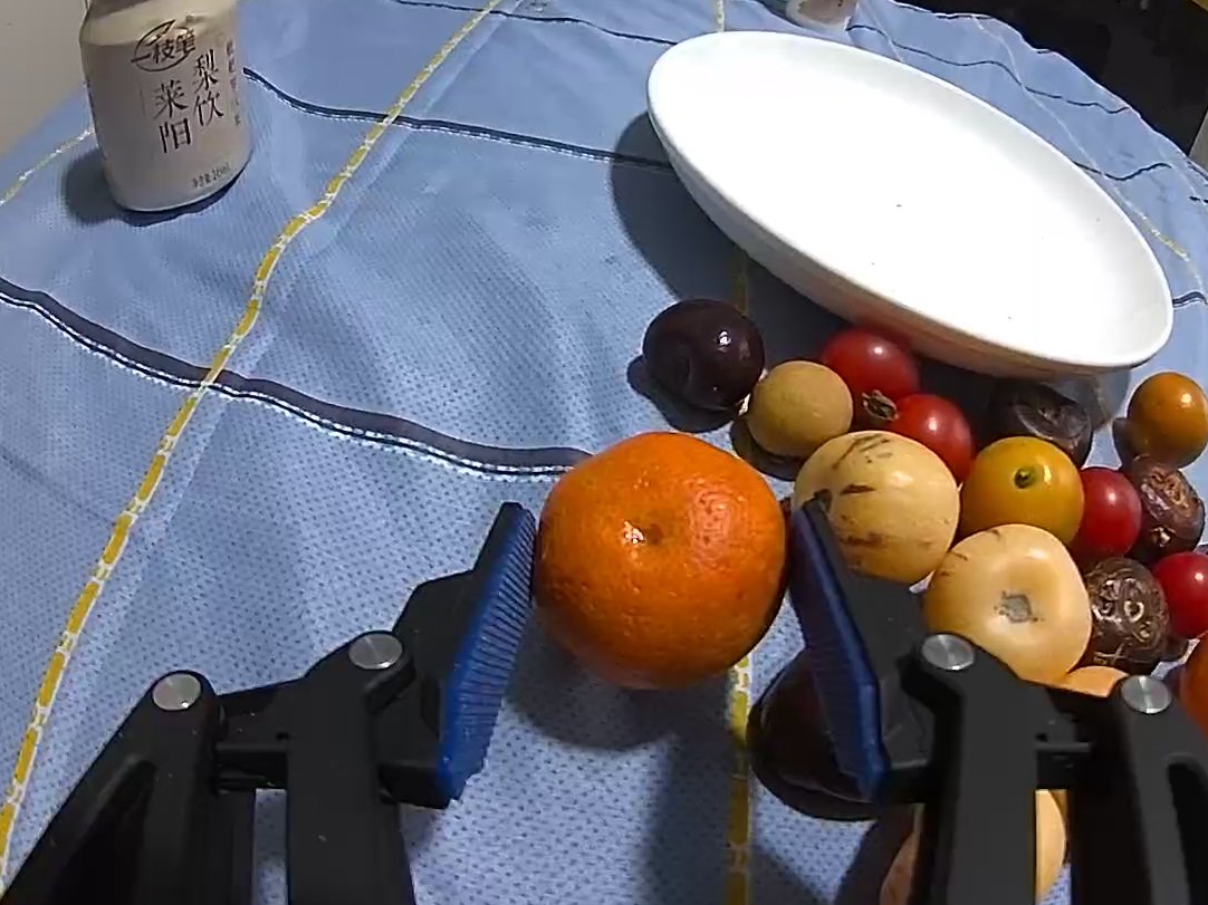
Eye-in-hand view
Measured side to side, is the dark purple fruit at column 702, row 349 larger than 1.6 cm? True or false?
True.

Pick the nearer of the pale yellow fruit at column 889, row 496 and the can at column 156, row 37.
The pale yellow fruit.

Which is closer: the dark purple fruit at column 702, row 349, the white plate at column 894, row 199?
The dark purple fruit.

